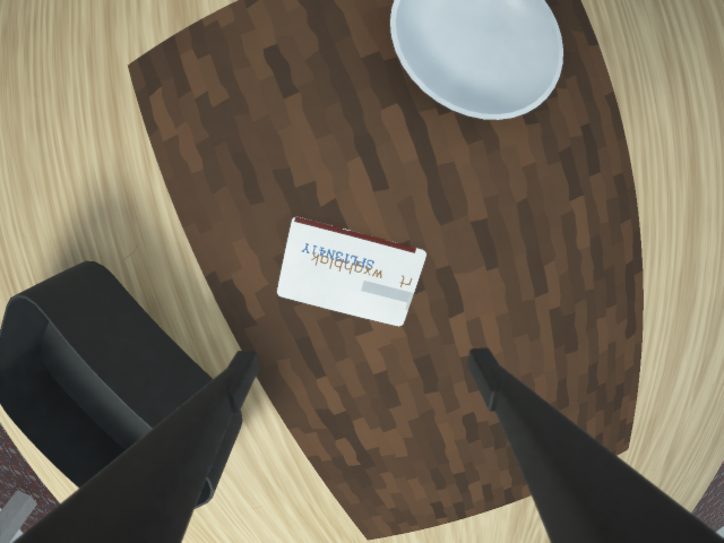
Next, the distance between the card near (350,272) and the bin near (113,353). Use centimeters. Return JSON.
=> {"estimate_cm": 17}
Please determine whether the spot at (475,54) is closer to the camera than the spot at (371,389). Return JSON.
=> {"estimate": true}
The spot at (343,445) is how far from the camera? Use centimeters. Return JSON.
=> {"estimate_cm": 27}
Let me know the depth of the bin near (113,353). Use centimeters. Return JSON.
=> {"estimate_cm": 18}
How far apart are the bowl near (480,53) and the spot at (334,180) in real space, point to point? Use centimeters. Return JSON.
=> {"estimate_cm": 12}
Ranking the spot at (334,180) and the spot at (655,363) by distance from the camera, which comes out farther? Return JSON.
=> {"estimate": "spot at (655,363)"}
Guess how far the card near (350,272) is from the lens. Use centimeters. Return JSON.
=> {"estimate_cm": 22}
